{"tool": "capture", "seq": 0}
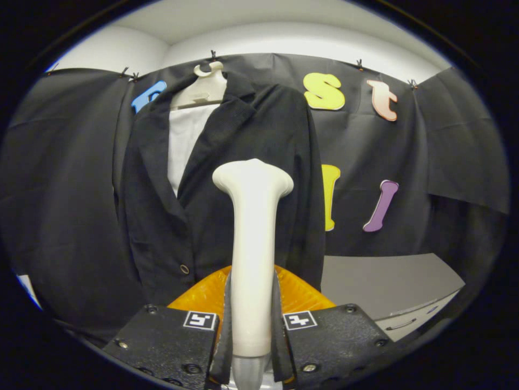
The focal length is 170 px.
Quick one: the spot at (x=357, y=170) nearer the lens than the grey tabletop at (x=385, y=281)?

No.

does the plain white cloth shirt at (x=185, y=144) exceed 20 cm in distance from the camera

Yes.

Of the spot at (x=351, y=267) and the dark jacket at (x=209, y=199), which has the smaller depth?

dark jacket at (x=209, y=199)

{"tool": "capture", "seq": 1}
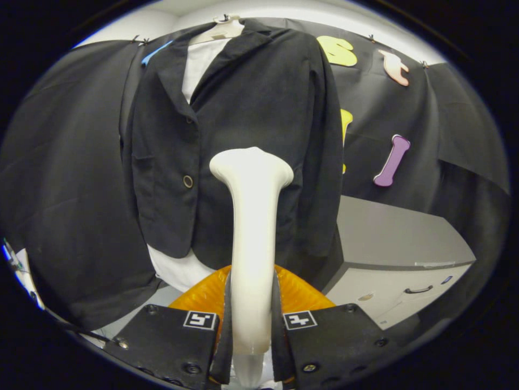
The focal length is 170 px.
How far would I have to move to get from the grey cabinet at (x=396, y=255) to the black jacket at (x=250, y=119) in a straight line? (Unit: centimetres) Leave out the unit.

35.2

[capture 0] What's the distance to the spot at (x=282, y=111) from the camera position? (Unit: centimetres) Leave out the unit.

28.1

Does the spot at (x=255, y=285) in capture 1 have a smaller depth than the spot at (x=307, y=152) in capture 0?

Yes.

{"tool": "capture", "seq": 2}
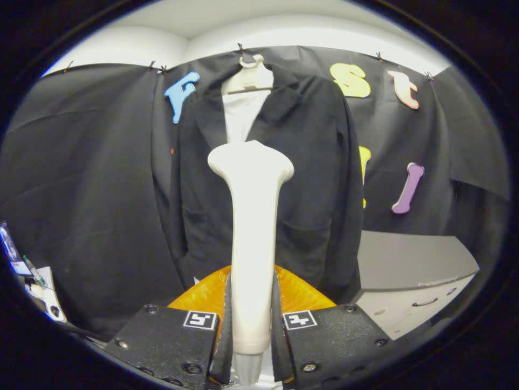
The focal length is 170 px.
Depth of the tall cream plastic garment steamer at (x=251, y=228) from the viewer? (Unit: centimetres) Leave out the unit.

12.5

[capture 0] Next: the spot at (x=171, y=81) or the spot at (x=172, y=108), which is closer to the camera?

spot at (x=172, y=108)

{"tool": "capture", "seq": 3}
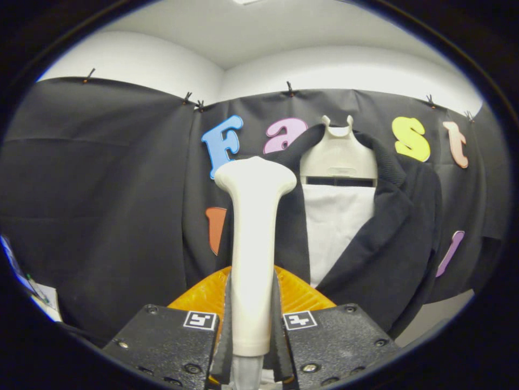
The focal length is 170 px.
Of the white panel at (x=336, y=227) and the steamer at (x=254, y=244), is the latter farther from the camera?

No.

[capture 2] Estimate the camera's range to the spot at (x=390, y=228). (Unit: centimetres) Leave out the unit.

69.4

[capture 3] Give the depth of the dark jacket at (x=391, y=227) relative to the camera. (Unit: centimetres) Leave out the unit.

18.9

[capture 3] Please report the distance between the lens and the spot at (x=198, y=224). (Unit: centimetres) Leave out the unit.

88.3

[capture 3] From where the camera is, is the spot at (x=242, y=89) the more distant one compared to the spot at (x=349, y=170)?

Yes.

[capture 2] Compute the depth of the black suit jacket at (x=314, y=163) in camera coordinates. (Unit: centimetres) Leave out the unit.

31.4

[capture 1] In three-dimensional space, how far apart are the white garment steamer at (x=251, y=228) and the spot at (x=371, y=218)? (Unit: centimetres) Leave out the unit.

32.4

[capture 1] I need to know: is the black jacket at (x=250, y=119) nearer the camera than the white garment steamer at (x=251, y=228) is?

No.

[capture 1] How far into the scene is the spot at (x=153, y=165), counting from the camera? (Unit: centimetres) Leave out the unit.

28.4

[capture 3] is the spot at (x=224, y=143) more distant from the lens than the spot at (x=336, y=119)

Yes.

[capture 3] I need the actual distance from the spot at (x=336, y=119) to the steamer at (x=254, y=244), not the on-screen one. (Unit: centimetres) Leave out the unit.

85.2

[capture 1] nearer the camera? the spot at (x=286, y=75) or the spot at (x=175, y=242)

spot at (x=286, y=75)

